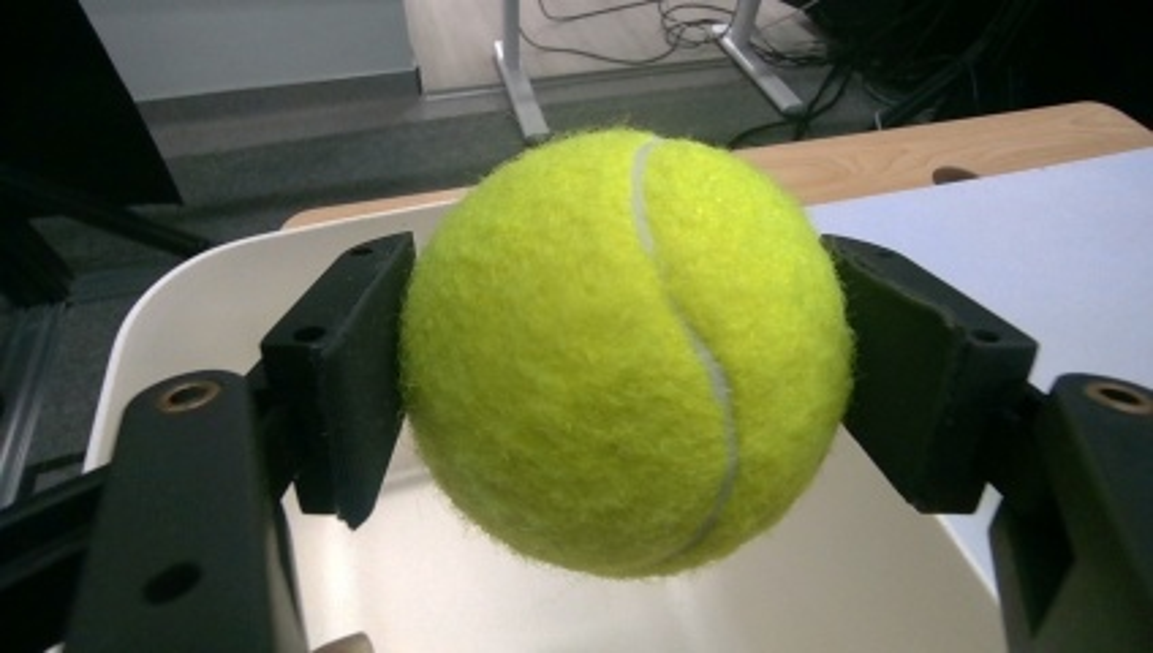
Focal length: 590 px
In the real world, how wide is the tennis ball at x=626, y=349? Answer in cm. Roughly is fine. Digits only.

7

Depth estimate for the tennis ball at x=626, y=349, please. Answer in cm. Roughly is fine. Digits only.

7

